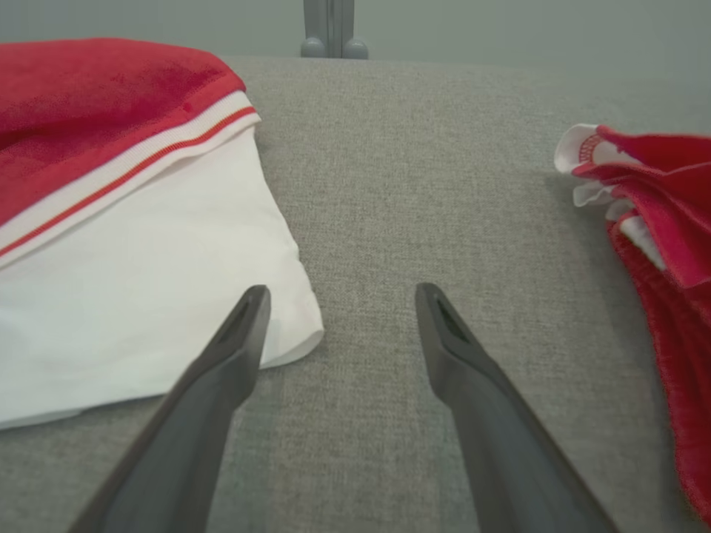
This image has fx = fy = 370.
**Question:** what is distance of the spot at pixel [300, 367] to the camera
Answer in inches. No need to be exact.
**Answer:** 5

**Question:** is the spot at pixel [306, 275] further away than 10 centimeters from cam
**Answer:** Yes.

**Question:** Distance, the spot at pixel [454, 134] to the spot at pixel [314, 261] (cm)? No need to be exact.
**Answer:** 11

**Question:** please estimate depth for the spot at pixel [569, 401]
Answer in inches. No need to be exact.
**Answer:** 5

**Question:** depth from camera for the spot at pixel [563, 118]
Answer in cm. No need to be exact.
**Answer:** 22

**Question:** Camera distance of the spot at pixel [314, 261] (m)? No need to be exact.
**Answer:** 0.14

